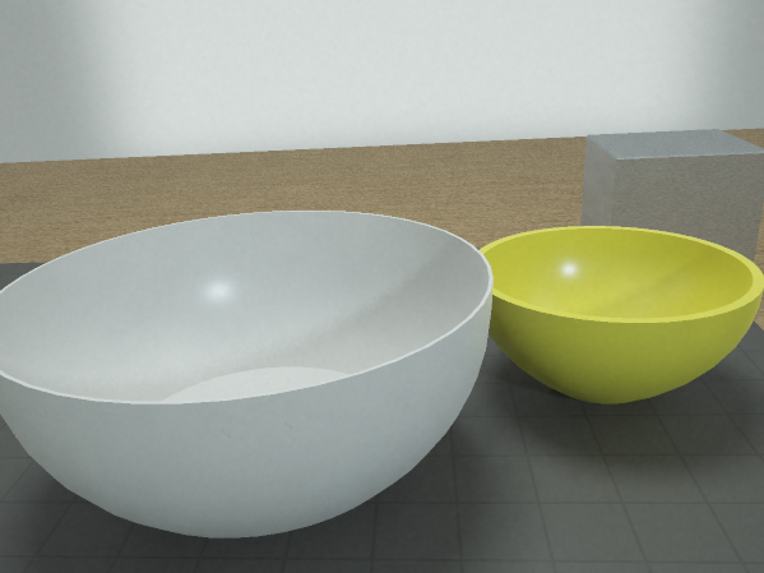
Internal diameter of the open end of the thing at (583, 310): 11.3 cm
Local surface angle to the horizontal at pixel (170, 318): 61 deg
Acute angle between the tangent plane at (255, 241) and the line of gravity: 5 deg
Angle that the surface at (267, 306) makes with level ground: 61 deg
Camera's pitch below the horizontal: 21 deg
